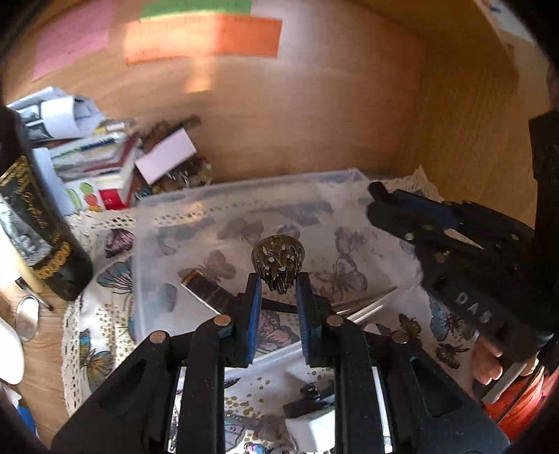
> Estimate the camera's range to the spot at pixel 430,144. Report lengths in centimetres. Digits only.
33.4
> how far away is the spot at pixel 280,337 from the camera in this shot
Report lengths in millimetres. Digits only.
170
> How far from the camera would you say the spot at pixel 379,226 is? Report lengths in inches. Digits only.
5.5
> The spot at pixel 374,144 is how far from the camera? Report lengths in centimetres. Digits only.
39.9
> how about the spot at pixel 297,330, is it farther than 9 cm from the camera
yes
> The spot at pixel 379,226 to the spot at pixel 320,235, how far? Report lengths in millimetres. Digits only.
136
